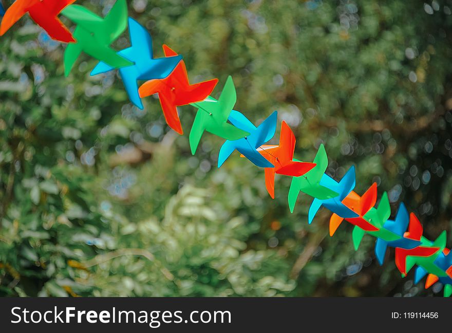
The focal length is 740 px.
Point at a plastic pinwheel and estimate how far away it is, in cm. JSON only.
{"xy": [140, 62], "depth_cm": 141.7}
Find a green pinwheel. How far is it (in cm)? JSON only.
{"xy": [216, 117], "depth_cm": 155.7}
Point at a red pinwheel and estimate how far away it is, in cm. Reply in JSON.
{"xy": [176, 91], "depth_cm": 150.0}
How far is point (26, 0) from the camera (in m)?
1.319
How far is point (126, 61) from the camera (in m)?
1.390
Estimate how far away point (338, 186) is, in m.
1.801
